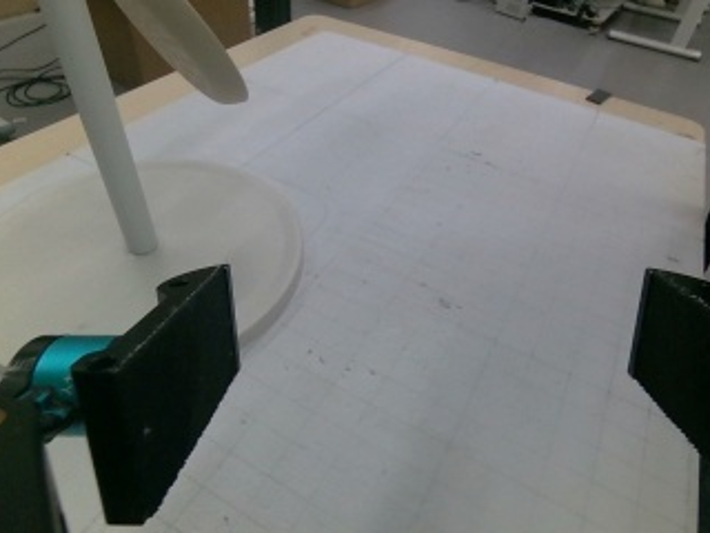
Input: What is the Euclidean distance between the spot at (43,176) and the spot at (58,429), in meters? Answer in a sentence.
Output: distance from the spot at (43,176) to the spot at (58,429) is roughly 0.398 meters
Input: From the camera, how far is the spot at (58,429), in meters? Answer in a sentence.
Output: Relative to the camera, the spot at (58,429) sits at a depth of 0.070 meters.
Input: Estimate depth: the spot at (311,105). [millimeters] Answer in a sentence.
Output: From the viewpoint of this photo, the spot at (311,105) is 511 millimeters away.
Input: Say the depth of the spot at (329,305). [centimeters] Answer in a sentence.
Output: The spot at (329,305) lies at roughly 31.6 centimeters from the camera.
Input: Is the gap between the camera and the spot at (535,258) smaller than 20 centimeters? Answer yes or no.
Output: no
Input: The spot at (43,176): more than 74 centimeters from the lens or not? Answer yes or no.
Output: no
